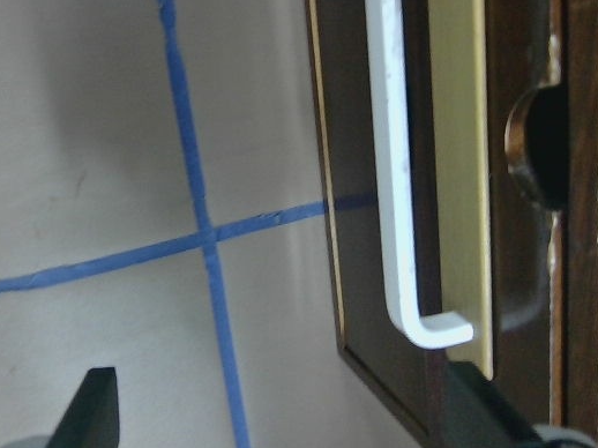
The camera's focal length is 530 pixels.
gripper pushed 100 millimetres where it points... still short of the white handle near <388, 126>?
Nope.

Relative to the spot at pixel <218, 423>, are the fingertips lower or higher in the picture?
Higher.

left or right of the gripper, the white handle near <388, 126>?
right

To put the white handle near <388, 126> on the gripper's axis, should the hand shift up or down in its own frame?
Up.

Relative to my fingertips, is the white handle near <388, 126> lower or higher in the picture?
Higher.

